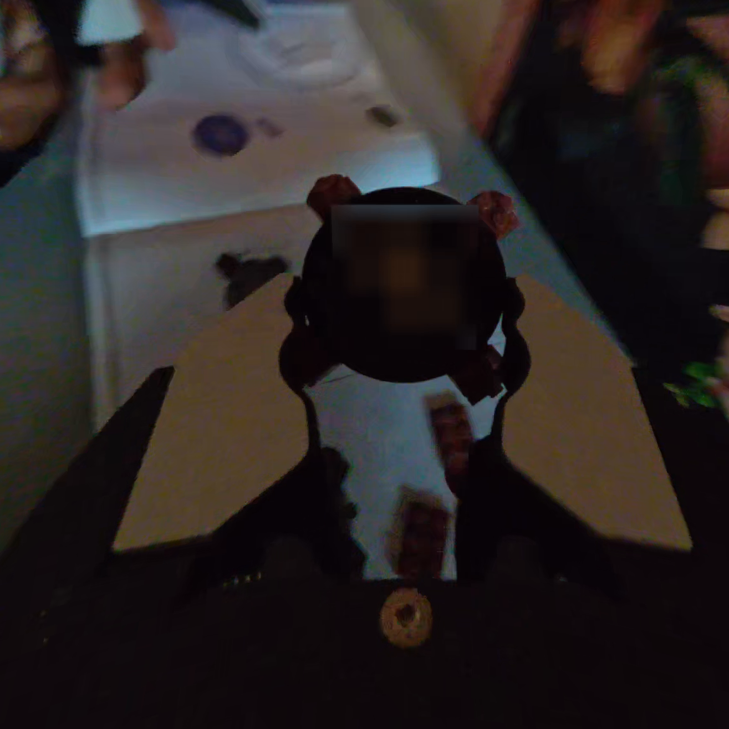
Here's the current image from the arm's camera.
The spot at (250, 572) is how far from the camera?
7.4 centimeters
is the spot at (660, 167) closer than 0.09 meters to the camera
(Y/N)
N
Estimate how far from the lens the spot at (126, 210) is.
21.5 centimeters
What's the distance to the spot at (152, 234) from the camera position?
21.6 centimeters
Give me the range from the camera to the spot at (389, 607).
5.5 centimeters
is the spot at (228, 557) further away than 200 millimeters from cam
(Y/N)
N
